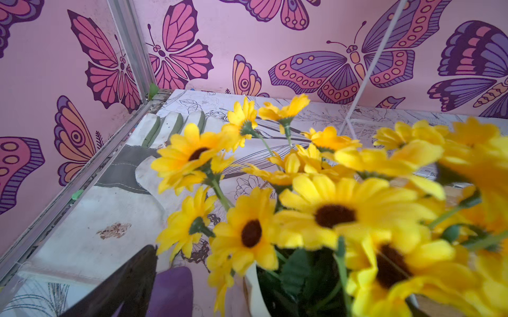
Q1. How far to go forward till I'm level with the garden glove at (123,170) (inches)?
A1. 5.6 inches

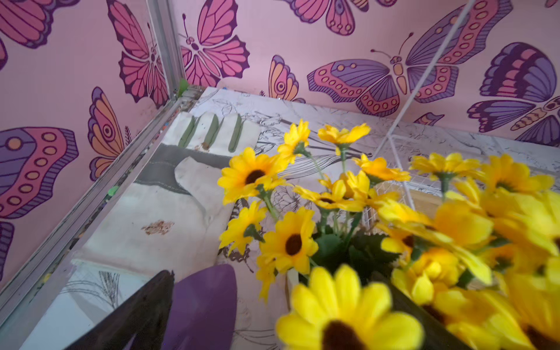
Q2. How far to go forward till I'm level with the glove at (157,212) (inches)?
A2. 4.7 inches

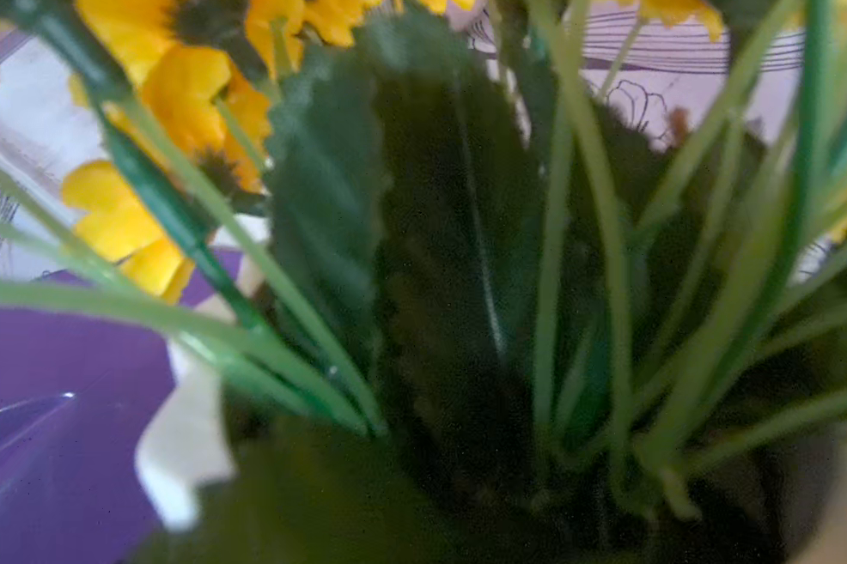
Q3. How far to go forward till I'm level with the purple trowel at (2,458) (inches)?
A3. 1.2 inches

